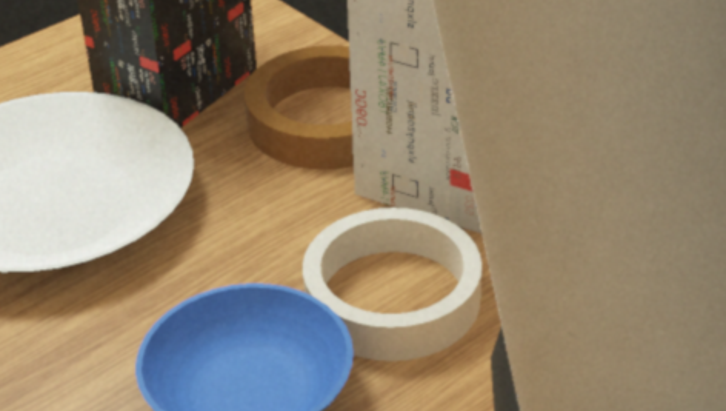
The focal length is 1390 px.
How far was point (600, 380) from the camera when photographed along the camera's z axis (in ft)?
1.151

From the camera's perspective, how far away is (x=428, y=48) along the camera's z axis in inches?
28.72

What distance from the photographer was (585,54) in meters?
0.289

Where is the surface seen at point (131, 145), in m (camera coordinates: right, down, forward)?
(-0.140, -0.036, 0.846)

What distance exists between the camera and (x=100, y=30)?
0.846 metres

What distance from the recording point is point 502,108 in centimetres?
30.8

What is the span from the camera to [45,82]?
0.921 meters

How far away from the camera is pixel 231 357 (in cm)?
71.3

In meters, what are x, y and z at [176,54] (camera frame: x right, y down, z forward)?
(-0.113, -0.091, 0.845)

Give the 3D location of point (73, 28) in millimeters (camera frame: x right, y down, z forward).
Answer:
(-202, -123, 973)

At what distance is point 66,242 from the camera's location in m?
0.787

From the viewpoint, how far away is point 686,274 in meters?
0.329

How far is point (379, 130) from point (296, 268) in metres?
0.090
